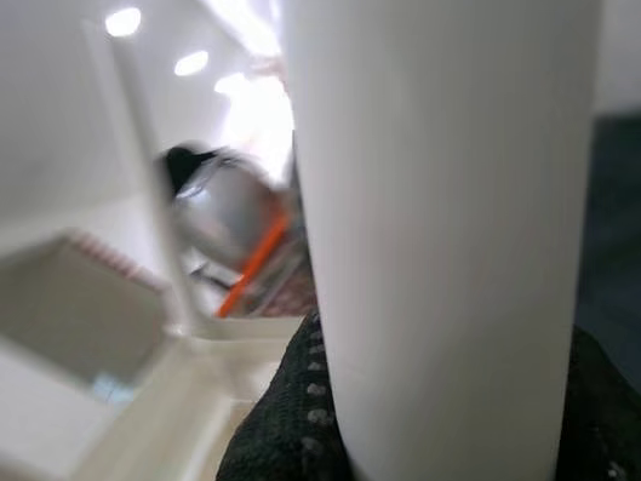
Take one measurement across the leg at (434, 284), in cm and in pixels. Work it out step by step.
Actual size ≈ 3.0 cm
Edges: (318, 284), (576, 284)
Size in pixels = 576 − 318 = 258 px
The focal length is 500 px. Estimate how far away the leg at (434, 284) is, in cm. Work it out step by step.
Distance = focal length × actual size / size in pixels = 500 × 3.0 / 258 = 5.8 cm
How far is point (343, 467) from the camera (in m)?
0.060
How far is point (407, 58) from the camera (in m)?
0.050
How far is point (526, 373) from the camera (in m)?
0.054
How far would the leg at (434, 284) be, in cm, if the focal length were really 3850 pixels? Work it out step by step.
Distance = focal length × actual size / size in pixels = 3850 × 3.0 / 258 = 44.8 cm
